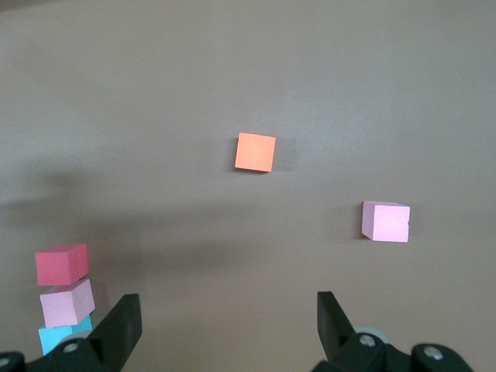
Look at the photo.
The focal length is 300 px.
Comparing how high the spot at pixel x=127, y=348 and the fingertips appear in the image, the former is lower.
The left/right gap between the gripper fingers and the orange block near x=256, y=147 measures 2.5 centimetres right.
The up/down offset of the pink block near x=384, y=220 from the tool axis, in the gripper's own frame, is 3.6 centimetres down.
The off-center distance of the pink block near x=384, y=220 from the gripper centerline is 24.2 centimetres right.
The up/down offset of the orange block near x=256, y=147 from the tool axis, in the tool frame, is 8.6 centimetres up.
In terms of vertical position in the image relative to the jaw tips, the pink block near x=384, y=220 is further up.
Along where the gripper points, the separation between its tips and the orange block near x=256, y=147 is 35.4 centimetres.
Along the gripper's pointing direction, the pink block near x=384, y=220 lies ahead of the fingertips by 33.8 centimetres.
